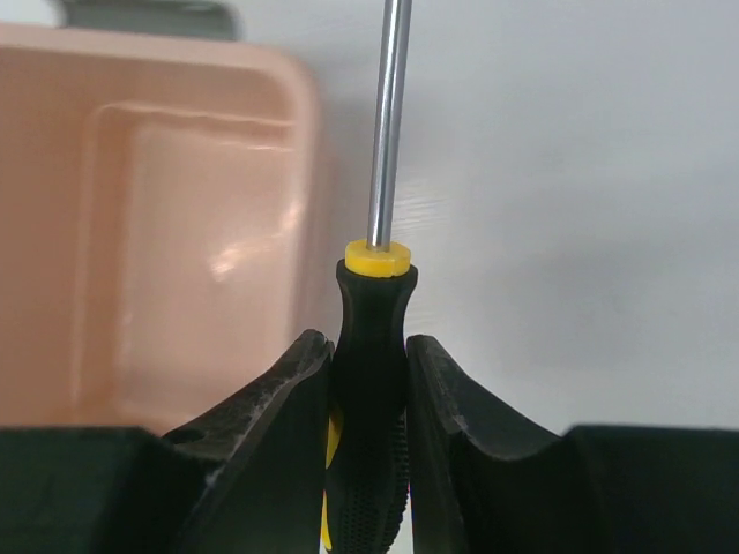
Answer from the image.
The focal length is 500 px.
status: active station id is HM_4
I'm checking: the screwdriver seen at [370, 334] further than 6.9 cm from the camera? yes
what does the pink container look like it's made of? it looks like it's made of plastic.
Which has the larger depth value, the point at [181, 328] or the point at [415, 429]? the point at [181, 328]
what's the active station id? it's HM_4
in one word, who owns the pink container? unknown
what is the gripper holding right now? it's holding a screwdriver by its black and yellow handle.
